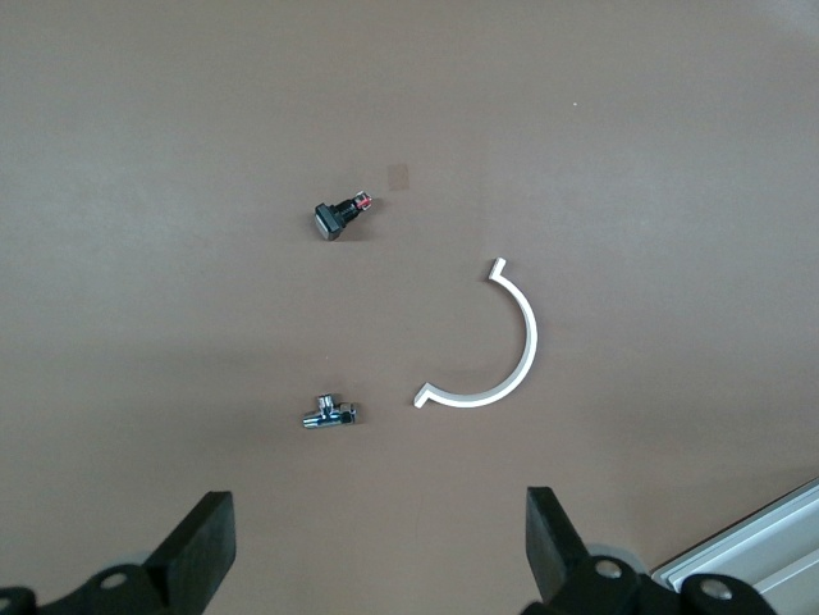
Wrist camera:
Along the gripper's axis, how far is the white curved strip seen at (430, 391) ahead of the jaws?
0.404 m

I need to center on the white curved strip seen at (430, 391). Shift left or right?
Right

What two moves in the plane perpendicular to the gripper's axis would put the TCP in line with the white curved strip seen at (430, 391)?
0.029 m right / 0.063 m down

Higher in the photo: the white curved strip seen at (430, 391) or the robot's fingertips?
The white curved strip seen at (430, 391)

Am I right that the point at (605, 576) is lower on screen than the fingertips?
Yes

